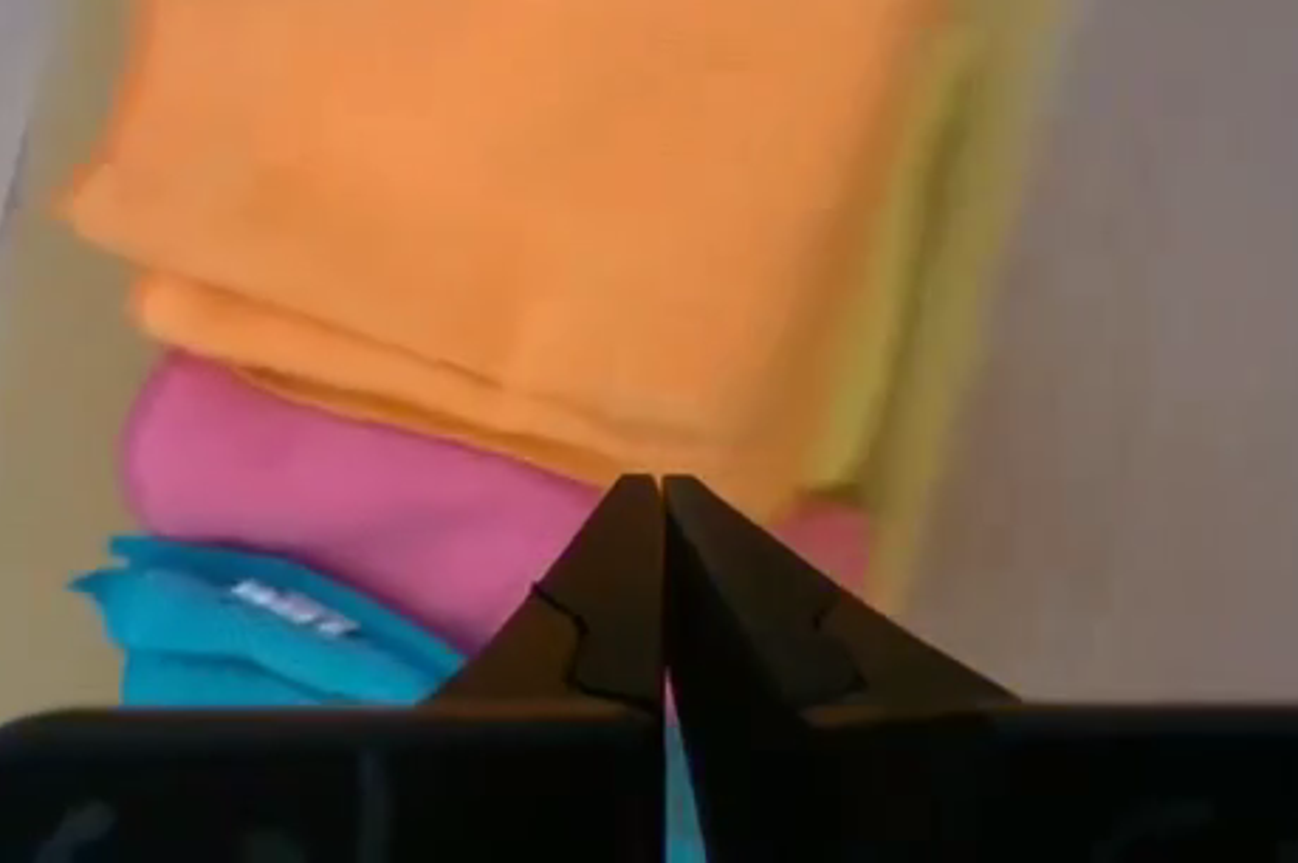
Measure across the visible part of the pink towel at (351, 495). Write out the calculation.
Real size ≈ 3.3 cm
Edges: (326, 570), (375, 426)
Size in pixels = √((375 − 326)² + (570 − 426)²) = 152 px
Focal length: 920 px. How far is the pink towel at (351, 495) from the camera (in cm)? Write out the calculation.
Depth = focal length × real size ÷ size in pixels = 920 × 3.3 ÷ 152 = 20.0 cm
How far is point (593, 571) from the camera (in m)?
0.079
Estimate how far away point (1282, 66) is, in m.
0.177
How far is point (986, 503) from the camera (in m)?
0.190
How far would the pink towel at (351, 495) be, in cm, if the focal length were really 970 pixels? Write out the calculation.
Depth = focal length × real size ÷ size in pixels = 970 × 3.3 ÷ 152 = 21.1 cm
